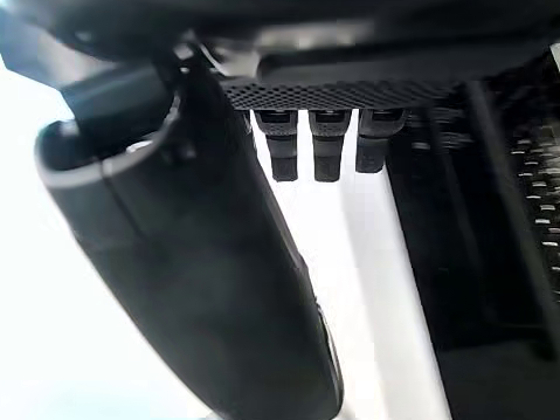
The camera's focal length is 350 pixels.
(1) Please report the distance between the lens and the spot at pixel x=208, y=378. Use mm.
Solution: 72
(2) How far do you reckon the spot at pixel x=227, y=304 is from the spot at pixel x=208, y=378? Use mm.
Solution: 19
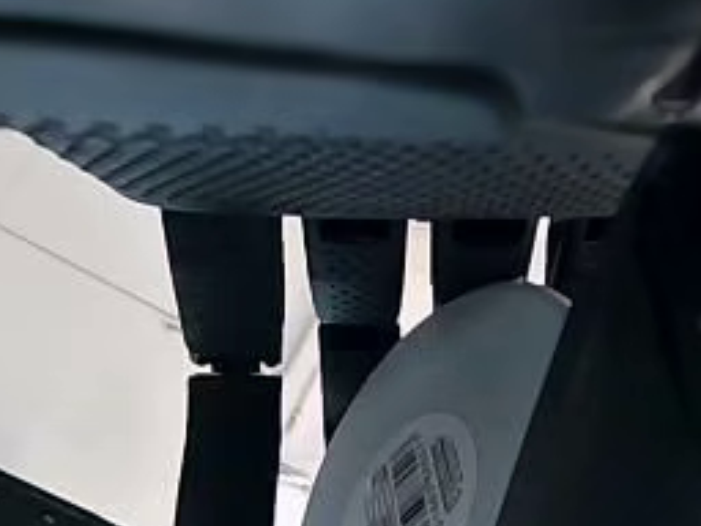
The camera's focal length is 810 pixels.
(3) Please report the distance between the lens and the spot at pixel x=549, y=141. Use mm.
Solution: 72
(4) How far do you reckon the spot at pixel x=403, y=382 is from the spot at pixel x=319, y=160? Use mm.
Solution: 50
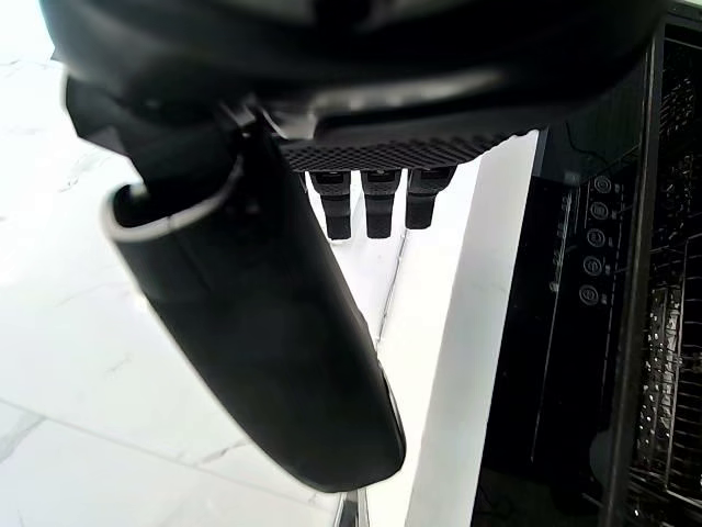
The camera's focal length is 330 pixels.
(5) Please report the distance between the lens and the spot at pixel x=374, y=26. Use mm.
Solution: 40
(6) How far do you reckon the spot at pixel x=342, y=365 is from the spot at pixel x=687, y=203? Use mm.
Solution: 407
